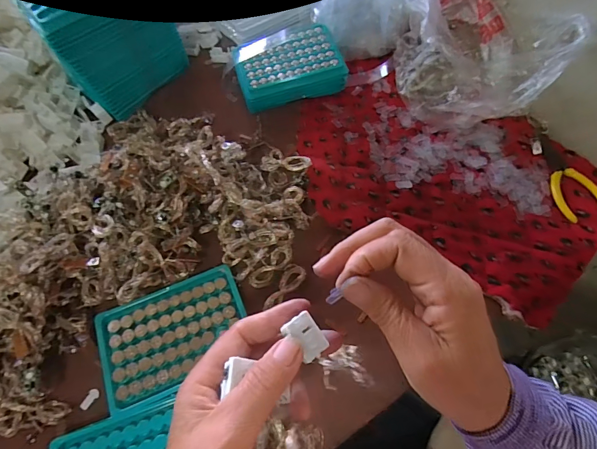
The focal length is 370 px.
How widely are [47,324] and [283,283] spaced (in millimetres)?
225

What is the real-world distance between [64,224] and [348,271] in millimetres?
314

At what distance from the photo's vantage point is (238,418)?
199 mm

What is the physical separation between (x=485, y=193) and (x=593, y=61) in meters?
0.164

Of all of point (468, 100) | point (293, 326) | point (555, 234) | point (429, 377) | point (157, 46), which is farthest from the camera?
point (157, 46)

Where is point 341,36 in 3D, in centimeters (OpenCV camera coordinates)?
(5.9, -25.8, 51.2)

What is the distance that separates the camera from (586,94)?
1.307 ft

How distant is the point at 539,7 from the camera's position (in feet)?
1.268

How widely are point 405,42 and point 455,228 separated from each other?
26.5 centimetres

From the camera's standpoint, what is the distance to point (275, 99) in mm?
478

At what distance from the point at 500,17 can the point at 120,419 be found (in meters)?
0.555

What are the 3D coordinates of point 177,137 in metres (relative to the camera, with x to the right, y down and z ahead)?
(-0.137, -0.098, 0.423)

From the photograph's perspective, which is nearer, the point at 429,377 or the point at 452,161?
the point at 429,377

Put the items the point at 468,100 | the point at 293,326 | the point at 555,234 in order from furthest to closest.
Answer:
the point at 468,100 > the point at 555,234 > the point at 293,326

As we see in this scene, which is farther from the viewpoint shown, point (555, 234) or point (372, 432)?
point (372, 432)

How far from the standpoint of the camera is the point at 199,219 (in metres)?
0.403

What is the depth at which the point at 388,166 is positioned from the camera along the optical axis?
431 millimetres

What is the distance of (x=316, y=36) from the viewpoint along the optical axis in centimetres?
49.4

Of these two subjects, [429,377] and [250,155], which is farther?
[250,155]

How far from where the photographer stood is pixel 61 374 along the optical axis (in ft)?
1.112

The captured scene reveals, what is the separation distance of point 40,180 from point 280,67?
320mm

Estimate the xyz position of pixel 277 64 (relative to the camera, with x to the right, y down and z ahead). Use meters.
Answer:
(-0.027, -0.204, 0.477)

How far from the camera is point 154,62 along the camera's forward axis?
1.623 ft
